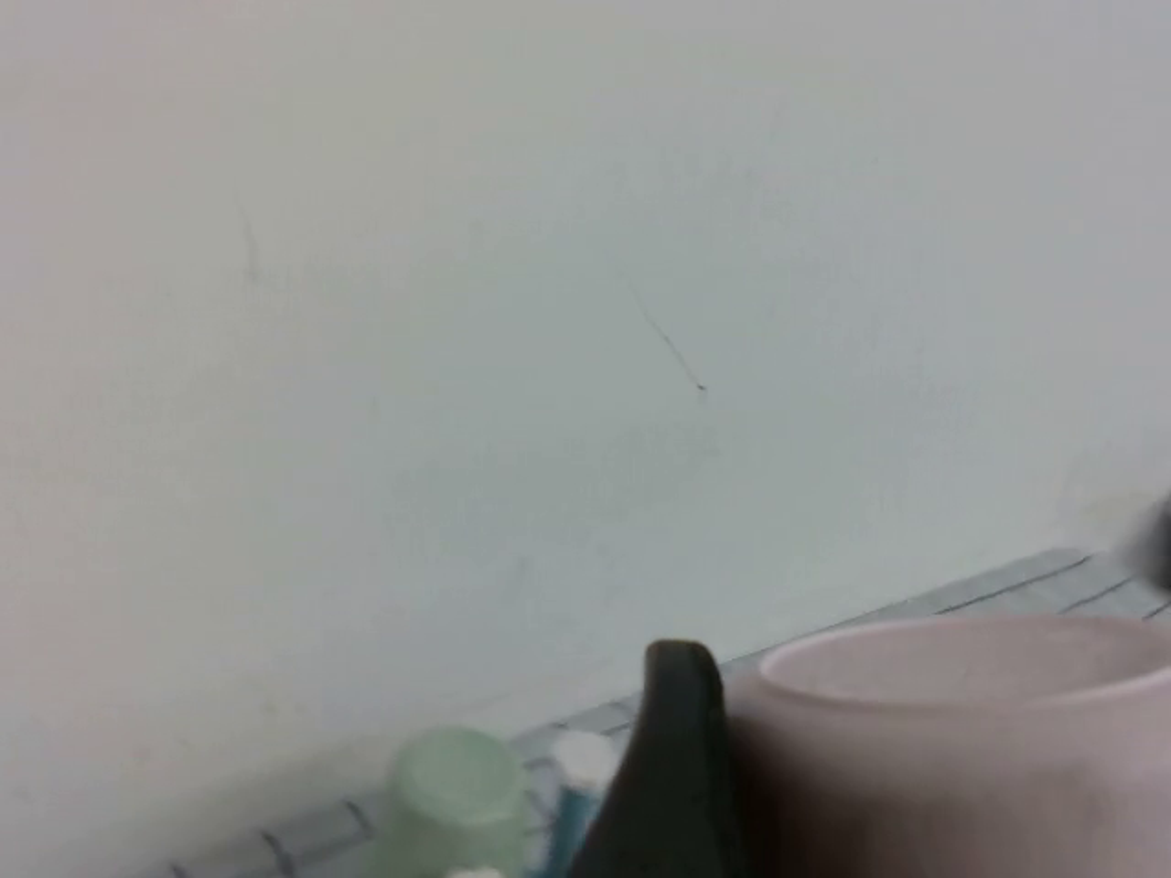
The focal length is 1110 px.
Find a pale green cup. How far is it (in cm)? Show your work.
Pixel: (452, 809)
Endpoints: (385, 801), (524, 804)
Size in the image = √((524 - 385)² + (804 - 801)²) = 139 px
True size ≈ 6.0 cm
Distance = focal length × true size / size in the image = 1110 × 6.0 / 139 = 47.9 cm
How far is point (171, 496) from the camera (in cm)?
50.4
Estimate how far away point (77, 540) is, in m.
0.490
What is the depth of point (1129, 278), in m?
0.851
